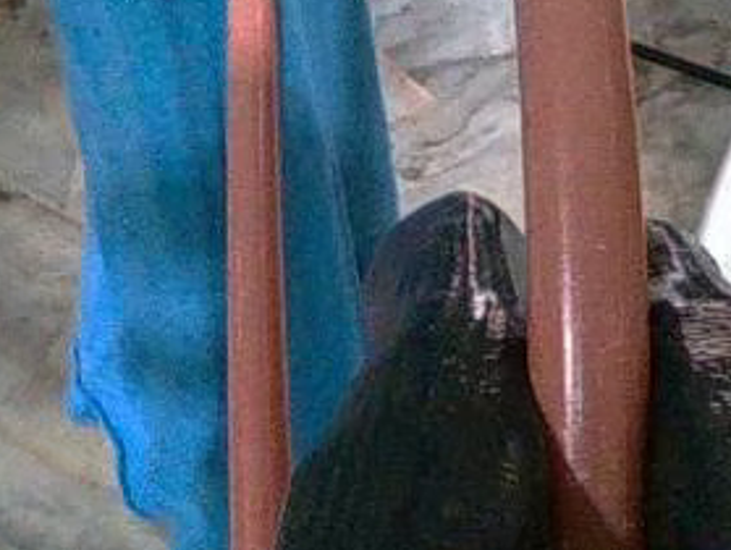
The camera sees the surface at x=478, y=354 at a depth of 0.069 m.
Relative to the camera, the surface at x=11, y=530 sits at a depth of 0.918 m.
For the surface at x=512, y=320 versus the surface at x=1, y=307, closer to the camera is the surface at x=512, y=320.
In this image, the depth of the surface at x=360, y=64 is roughly 0.215 m.
Weighing the surface at x=601, y=412 against the surface at x=242, y=22 for camera distance, the nearer is the surface at x=601, y=412.
A string stretched from the surface at x=11, y=530 to the surface at x=601, y=412 would measure 0.928 m.
Taking depth into account, the surface at x=478, y=354 and the surface at x=360, y=64 are 0.154 m apart.
